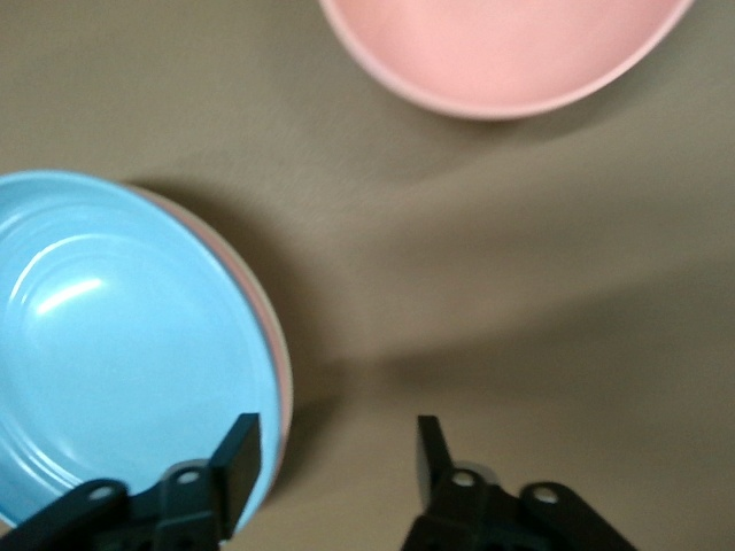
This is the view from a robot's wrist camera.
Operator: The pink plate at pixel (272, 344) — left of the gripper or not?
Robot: yes
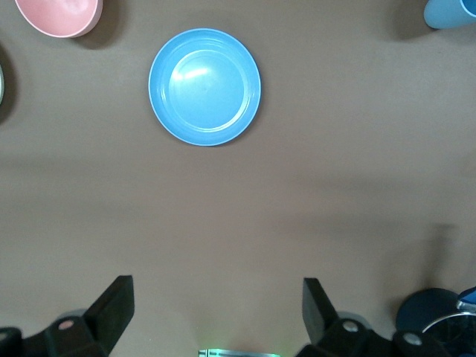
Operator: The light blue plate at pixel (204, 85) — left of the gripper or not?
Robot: yes
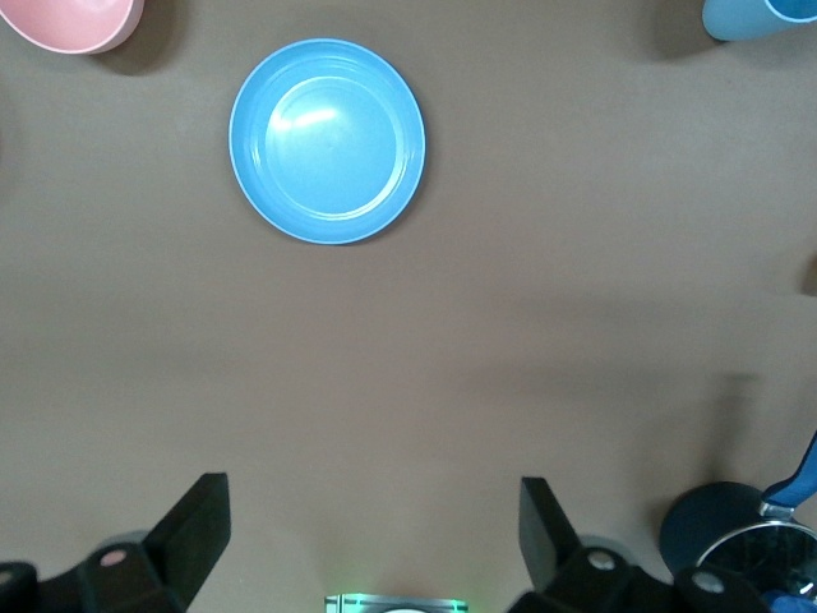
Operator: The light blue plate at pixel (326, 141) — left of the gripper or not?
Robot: yes
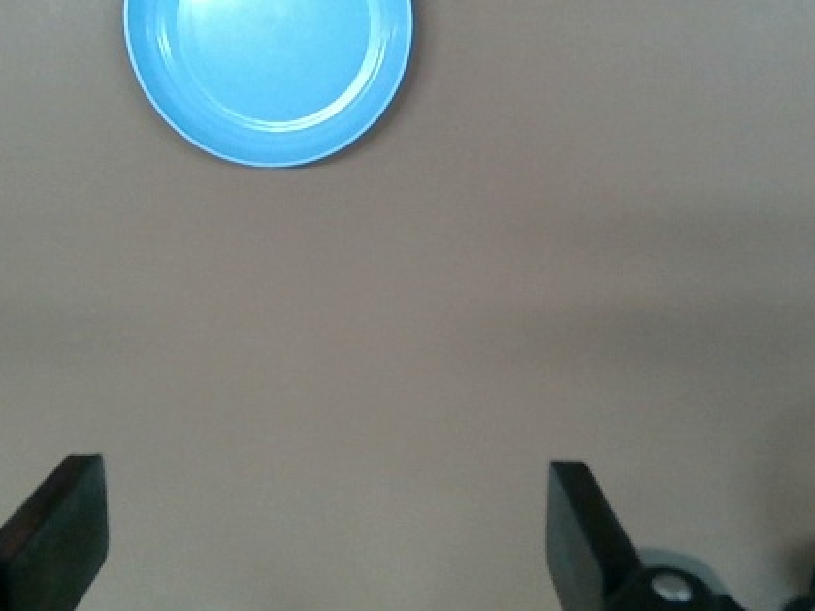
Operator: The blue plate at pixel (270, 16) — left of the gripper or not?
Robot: yes
